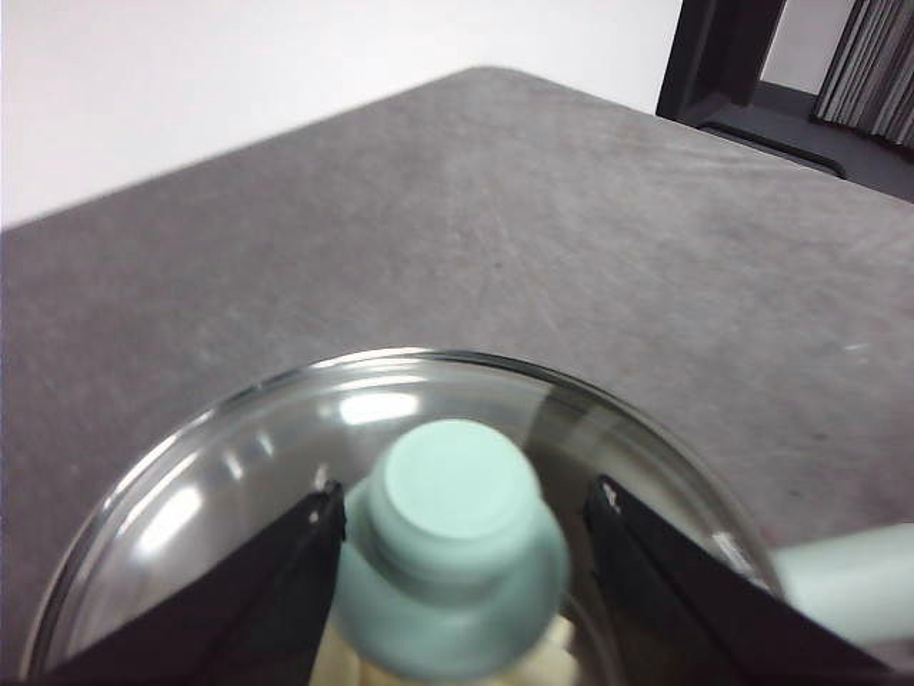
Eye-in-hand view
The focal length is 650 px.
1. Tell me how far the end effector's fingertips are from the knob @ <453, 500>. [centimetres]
1.2 cm.
